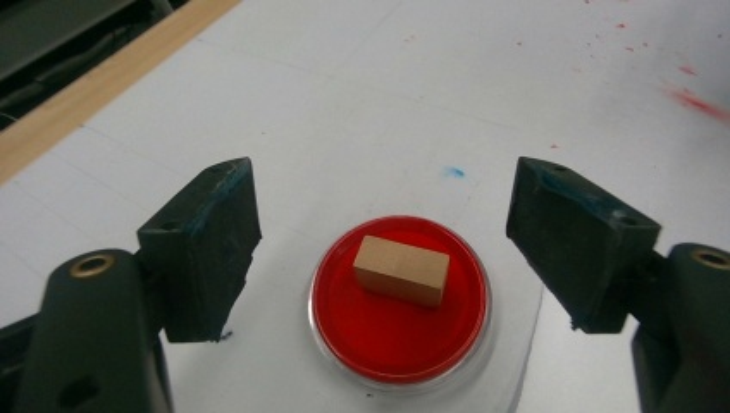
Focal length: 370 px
- What's the length of the vector from the spot at pixel (658, 348) to the spot at pixel (272, 276)? Measure in centimeters. Return JSON.
- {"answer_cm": 15.8}
- How far away does the small wooden stamp block located at (400, 269) sit from the point where this was shot? Measure in centimeters. Return JSON.
- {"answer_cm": 14.3}
- Of the spot at pixel (40, 74) and the spot at pixel (417, 314), which lies nearer to the camera? Return JSON.
- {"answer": "spot at pixel (417, 314)"}
